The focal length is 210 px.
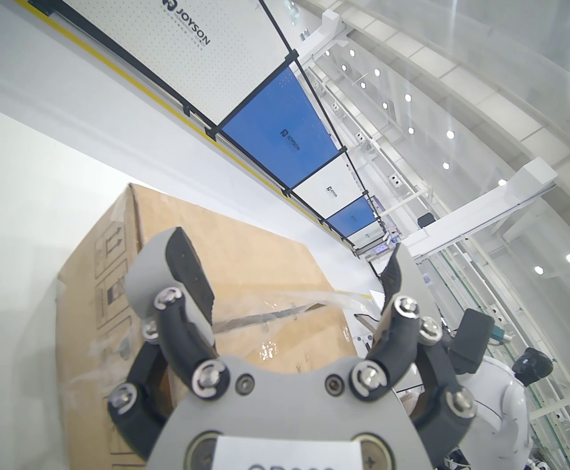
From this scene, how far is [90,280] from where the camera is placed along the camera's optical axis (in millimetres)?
158

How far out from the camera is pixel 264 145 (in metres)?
2.612

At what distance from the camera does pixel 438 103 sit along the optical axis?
4969 mm

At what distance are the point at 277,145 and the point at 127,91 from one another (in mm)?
1577

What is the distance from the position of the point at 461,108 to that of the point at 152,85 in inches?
235.13

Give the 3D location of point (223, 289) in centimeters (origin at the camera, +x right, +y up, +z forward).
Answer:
(-5.5, -4.4, 17.0)

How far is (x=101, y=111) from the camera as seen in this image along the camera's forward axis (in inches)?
47.84

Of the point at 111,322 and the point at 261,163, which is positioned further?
the point at 261,163

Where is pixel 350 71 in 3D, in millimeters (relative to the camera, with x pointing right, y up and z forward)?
(1895, 5247, 6636)

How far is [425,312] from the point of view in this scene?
8.1cm

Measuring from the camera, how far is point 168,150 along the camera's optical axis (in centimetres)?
156.8

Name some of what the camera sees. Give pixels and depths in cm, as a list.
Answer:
- box [249, 263]: 22.3 cm

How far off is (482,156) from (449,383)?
6.516m

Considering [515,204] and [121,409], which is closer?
[121,409]

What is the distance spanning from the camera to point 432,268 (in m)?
6.313

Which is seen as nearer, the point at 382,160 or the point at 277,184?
the point at 277,184

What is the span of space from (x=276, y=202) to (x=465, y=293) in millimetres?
6290

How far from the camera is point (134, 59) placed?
5.206ft
